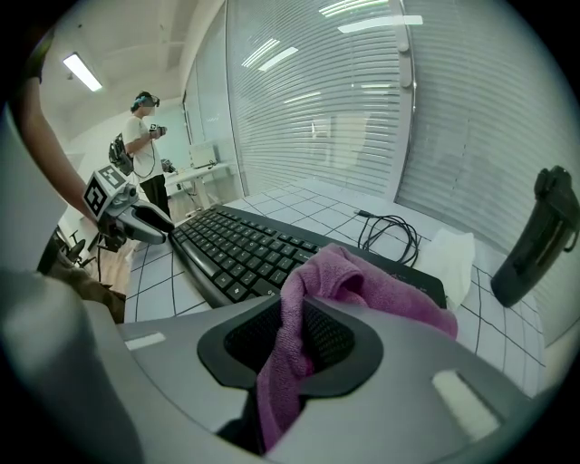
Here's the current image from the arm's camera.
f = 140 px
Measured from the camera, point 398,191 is 346 mm away.
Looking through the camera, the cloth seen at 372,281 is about 104 mm away.
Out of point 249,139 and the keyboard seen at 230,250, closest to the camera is the keyboard seen at 230,250.
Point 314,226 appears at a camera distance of 264 mm.
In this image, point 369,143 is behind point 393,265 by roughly 198 mm.
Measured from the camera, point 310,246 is 182 mm away.
